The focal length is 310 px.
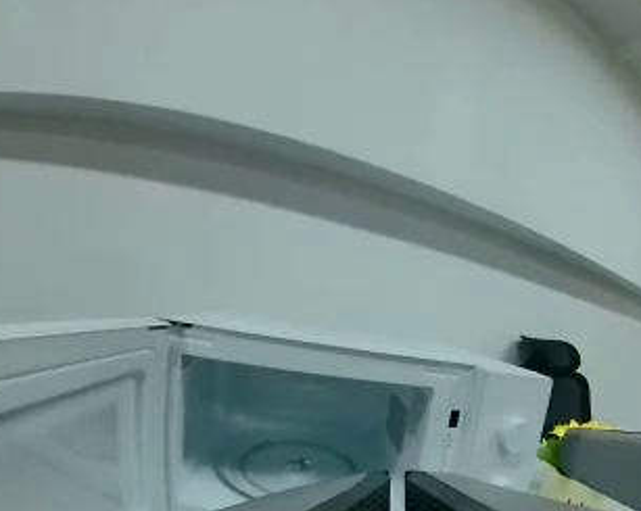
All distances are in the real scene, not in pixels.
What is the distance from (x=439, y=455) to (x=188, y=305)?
83.5cm

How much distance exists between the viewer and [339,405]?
0.552m

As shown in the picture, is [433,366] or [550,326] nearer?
[433,366]

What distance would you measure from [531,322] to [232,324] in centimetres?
134.2

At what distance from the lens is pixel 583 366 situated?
48.18 inches

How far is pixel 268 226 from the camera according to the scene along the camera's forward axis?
3.332 ft

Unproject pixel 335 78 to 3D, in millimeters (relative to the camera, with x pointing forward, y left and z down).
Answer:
(954, -26, -549)

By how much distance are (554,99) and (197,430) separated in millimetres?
1775

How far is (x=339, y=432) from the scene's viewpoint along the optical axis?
0.539m

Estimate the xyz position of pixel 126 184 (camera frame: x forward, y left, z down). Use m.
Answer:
(0.948, 0.591, -0.227)

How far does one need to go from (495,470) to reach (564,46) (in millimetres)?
2035

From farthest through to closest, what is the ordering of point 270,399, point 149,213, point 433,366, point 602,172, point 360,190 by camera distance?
1. point 602,172
2. point 360,190
3. point 149,213
4. point 270,399
5. point 433,366

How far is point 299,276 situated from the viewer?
1016mm

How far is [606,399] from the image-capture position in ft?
4.063

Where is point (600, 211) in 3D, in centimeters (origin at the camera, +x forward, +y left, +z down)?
(118.0, -133.3, -28.4)

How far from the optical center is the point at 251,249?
3.276ft

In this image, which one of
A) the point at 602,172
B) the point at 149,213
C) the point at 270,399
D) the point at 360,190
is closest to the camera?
the point at 270,399

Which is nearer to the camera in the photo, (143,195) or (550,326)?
(143,195)

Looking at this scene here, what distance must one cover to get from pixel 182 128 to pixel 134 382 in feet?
2.853

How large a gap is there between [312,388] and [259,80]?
84.4 centimetres

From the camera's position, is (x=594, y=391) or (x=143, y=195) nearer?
(x=143, y=195)

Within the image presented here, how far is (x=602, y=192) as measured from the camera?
1.199m

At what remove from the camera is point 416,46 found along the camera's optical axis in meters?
1.035
